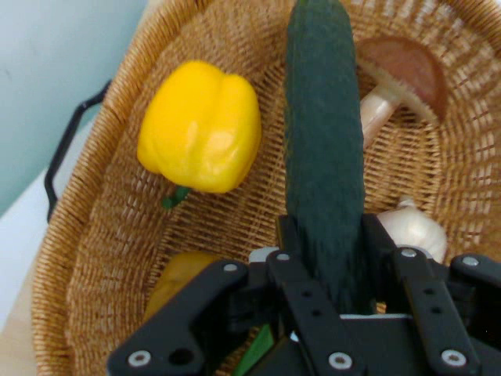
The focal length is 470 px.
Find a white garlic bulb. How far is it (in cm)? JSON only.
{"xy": [411, 229], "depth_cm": 28.3}
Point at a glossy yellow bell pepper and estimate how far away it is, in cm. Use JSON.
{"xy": [200, 129], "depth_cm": 28.1}
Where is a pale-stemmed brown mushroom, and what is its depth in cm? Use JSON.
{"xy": [405, 70], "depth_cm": 28.7}
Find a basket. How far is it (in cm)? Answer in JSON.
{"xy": [112, 238], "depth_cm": 31.8}
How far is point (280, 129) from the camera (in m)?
0.359
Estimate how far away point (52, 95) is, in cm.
38.7
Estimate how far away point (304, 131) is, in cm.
19.9
